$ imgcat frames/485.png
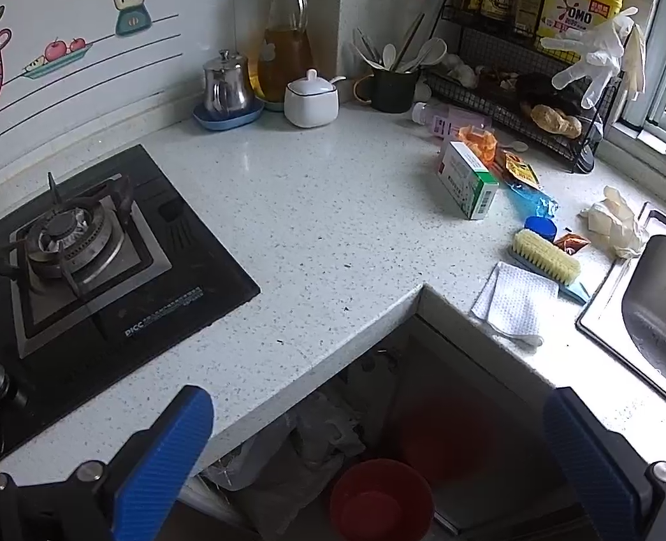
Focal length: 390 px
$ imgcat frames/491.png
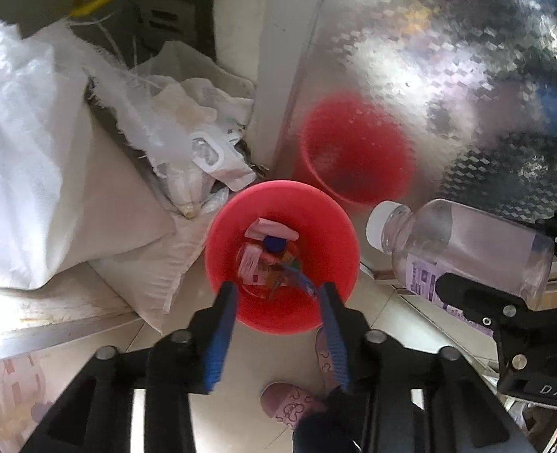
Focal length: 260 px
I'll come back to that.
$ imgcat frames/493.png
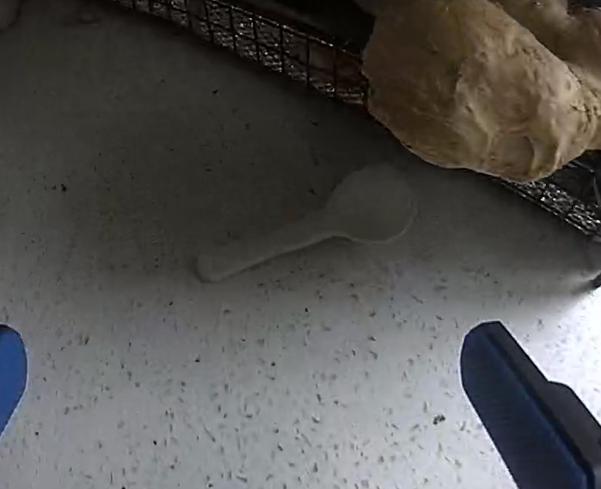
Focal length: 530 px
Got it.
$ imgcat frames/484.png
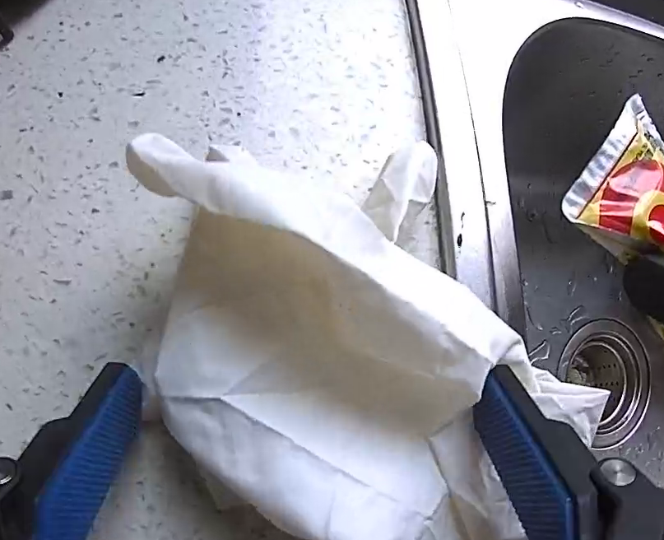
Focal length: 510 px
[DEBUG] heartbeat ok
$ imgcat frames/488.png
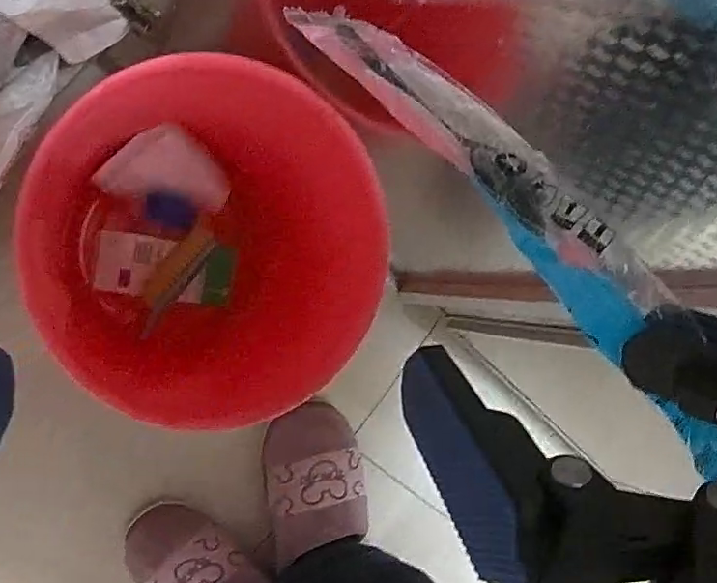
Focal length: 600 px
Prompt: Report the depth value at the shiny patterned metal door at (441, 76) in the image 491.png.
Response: Close to 123 mm.

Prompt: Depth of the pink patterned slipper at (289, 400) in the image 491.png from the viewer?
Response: The depth is 497 mm.

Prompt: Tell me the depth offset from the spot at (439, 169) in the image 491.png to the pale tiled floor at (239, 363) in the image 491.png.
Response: By about 334 mm.

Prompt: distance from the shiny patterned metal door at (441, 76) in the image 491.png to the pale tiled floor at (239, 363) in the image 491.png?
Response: Approximately 612 mm.

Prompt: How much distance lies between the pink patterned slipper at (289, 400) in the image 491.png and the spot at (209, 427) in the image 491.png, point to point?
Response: approx 223 mm

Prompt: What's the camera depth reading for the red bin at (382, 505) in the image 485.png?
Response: 825 mm.

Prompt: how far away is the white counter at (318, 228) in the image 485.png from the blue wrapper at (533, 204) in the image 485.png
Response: Somewhere around 284 mm.

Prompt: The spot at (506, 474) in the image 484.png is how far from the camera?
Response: The camera is 93 mm from the spot at (506, 474) in the image 484.png.

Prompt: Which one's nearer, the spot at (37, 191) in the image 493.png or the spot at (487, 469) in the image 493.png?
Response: The spot at (487, 469) in the image 493.png.

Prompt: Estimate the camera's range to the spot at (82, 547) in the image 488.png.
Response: It's roughly 513 mm from the lens.

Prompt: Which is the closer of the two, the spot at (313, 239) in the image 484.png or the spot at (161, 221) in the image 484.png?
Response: I'd say the spot at (313, 239) in the image 484.png.

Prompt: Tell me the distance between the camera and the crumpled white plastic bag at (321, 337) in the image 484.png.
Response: Approximately 104 mm.

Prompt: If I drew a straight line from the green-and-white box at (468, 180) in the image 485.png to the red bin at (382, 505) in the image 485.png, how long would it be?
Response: Approximately 786 mm.

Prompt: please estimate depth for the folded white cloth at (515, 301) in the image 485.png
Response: About 362 mm.

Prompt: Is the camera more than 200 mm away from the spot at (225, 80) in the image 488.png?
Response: yes

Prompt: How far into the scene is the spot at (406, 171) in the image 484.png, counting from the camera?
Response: That's 129 mm.

